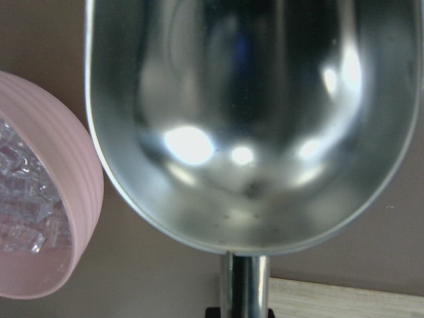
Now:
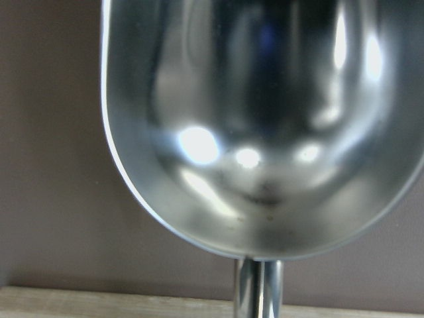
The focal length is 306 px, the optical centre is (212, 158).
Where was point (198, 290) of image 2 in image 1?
[363, 284]
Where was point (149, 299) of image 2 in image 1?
[330, 287]
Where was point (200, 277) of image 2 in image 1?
[366, 275]
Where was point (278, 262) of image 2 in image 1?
on the gripper
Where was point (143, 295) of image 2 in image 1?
[325, 285]
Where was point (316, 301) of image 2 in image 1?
out of view
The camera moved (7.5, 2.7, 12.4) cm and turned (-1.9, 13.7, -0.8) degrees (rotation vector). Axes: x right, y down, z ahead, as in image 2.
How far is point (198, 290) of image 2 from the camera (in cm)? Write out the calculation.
Match in image 1: (363, 284)
Lens distortion: small
Corrected for the turn = (363, 284) rotated by (1.9, -13.7, 0.8) degrees = (277, 264)
Disparity in x = 277 - 198 = 79 px
Pixels from centre = 277 - 212 = 65 px
Depth = (focal length * move right - pixels from centre * move ahead) / disparity = (306 * 7.5 - 65 * 12.4) / 79 = (2295 - 806) / 79 = 1489 / 79 = 18.8 cm
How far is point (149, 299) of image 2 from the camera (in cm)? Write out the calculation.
Match in image 1: (330, 287)
Lens distortion: small
Corrected for the turn = (330, 287) rotated by (1.9, -13.7, 0.8) degrees = (249, 269)
Disparity in x = 249 - 149 = 100 px
Pixels from centre = 249 - 212 = 37 px
Depth = (focal length * move right - pixels from centre * move ahead) / disparity = (306 * 7.5 - 37 * 12.4) / 100 = (2295 - 458.8) / 100 = 1836.2 / 100 = 18.4 cm
